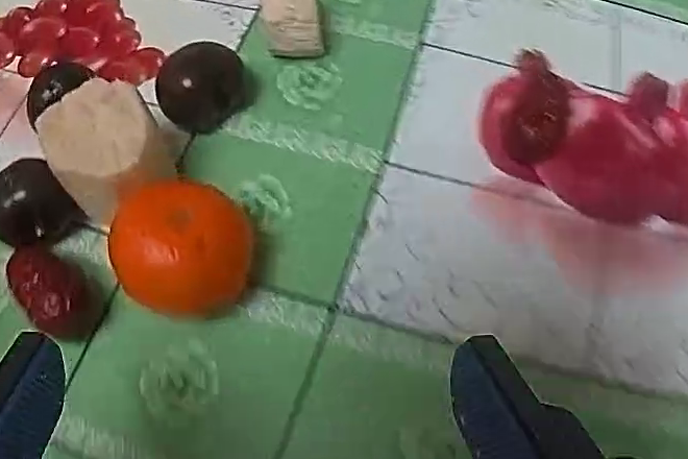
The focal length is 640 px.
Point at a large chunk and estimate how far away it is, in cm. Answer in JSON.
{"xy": [101, 142], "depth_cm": 16.1}
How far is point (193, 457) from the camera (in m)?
0.143
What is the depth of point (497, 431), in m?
0.089
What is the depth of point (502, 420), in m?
0.088
